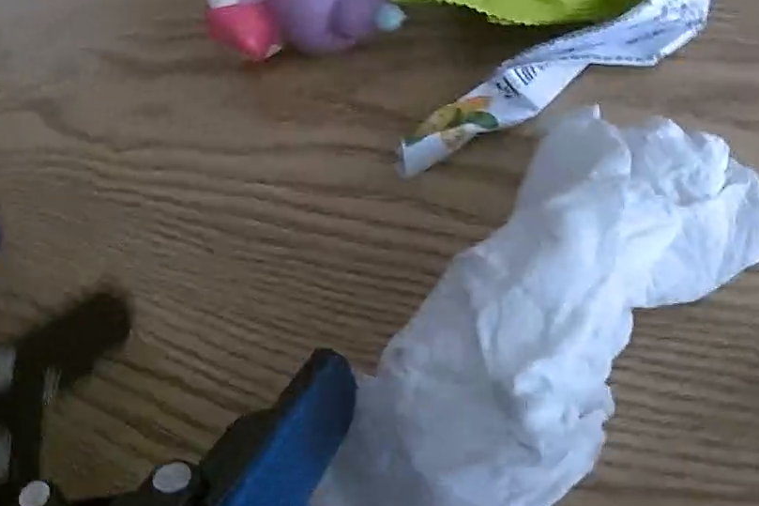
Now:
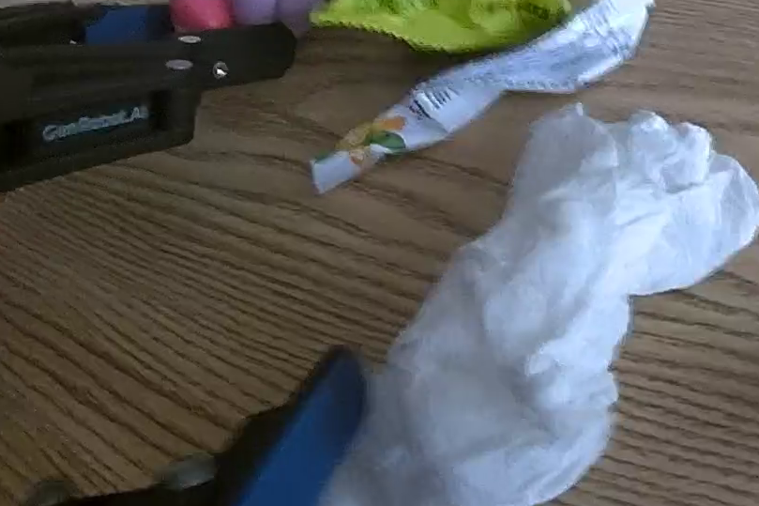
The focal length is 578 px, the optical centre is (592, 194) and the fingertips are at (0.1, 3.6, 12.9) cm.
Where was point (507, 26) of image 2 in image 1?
[584, 1]
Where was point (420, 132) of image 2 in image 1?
[510, 110]
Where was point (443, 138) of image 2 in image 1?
[532, 115]
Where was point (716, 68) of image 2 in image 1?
out of view
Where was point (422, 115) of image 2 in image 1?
[511, 93]
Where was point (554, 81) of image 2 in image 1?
[637, 55]
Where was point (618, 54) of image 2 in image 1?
[692, 28]
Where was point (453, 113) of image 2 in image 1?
[541, 89]
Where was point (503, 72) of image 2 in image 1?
[585, 47]
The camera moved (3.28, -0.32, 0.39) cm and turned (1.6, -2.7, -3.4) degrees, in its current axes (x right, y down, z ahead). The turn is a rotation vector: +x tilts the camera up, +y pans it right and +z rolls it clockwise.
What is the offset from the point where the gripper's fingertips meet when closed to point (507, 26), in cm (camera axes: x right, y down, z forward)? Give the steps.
Same point in image 1: (584, 1)
Lens distortion: small
Without the rotation = (584, 1) rotated by (-1.6, 2.7, 3.4) degrees = (622, 19)
Shift in x = 622 - 507 = 115 px
Pixels from centre = 622 - 592 = 30 px
Depth = (focal length * move right - pixels from centre * move ahead) / shift = (578 * 3.28 - 30 * 0.39) / 115 = (1895.84 - 11.7) / 115 = 1884.14 / 115 = 16.4 cm
Right of the camera ≈ -2.5 cm
Down from the camera ≈ -4.9 cm
Offset = (right, down, depth) - fingertips = (-2.5, -4.9, 16.4) - (0.1, 3.6, 12.9) = (-2.6, -8.5, 3.5) cm
Would the fingertips close on that exact spot? no
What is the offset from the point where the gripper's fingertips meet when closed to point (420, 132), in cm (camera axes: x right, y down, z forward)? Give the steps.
Same point in image 1: (510, 110)
Lens distortion: small
Without the rotation = (510, 110) rotated by (-1.6, 2.7, 3.4) degrees = (542, 123)
Shift in x = 542 - 420 = 122 px
Pixels from centre = 542 - 592 = -50 px
Depth = (focal length * move right - pixels from centre * move ahead) / shift = (578 * 3.28 - (-50) * 0.39) / 122 = (1895.84 - (-19.5)) / 122 = 1915.34 / 122 = 15.7 cm
Right of the camera = (x - centre x) * depth / focal length = (420 - 592) * 15.7 / 578 = -4.7 cm
Down from the camera = (y - centre y) * depth / focal length = (132 - 194) * 15.7 / 578 = -1.7 cm
Offset = (right, down, depth) - fingertips = (-4.7, -1.7, 15.7) - (0.1, 3.6, 12.9) = (-4.8, -5.3, 2.8) cm
Would the fingertips close on that exact spot? no
